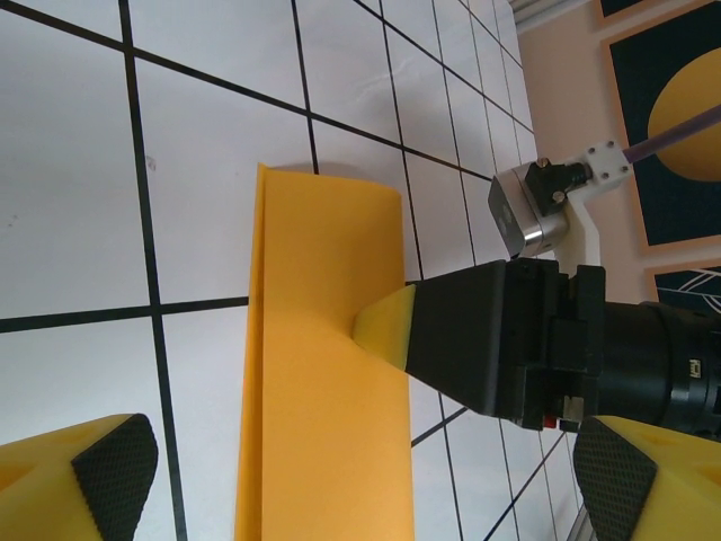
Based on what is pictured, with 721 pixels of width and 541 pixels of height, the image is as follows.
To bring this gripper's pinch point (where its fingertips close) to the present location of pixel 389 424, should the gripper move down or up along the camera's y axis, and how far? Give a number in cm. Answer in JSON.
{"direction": "down", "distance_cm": 3.9}

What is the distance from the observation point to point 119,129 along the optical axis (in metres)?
0.161

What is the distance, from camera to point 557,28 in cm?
69.8

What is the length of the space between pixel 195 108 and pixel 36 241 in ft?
0.282

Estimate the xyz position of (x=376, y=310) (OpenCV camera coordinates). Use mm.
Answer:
(8, 16, 196)

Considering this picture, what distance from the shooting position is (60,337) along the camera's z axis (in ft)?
0.448

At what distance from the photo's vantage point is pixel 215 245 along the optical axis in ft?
0.613

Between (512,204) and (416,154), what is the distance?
14.0 cm

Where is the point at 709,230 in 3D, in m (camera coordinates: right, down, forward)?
(0.474, -0.058, 0.596)

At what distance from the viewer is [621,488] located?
3.12 inches

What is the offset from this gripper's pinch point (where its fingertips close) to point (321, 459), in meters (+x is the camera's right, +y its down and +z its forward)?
(-0.017, 0.046, 0.097)

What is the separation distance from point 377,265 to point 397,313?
0.181 ft

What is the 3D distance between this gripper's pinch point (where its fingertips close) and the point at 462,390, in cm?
8.0

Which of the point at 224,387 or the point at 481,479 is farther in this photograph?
the point at 481,479

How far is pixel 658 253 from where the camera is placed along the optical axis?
0.627m

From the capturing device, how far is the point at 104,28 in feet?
0.533

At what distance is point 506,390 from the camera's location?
164mm

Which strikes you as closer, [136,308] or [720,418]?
[136,308]

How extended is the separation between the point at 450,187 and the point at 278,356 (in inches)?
9.85

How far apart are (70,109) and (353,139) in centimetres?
16.4

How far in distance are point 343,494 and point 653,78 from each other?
2.351 feet

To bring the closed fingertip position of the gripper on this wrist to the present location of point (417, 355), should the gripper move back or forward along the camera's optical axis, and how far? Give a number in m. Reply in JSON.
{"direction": "forward", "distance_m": 0.082}

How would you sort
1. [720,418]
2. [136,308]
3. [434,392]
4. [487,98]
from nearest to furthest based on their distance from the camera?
[136,308], [720,418], [434,392], [487,98]

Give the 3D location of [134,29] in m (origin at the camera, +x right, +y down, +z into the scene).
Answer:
(-0.087, -0.095, 0.172)

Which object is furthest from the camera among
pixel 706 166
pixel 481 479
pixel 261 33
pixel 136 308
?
pixel 706 166

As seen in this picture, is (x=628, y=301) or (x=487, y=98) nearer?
(x=487, y=98)

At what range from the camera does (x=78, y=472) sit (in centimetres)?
7.1
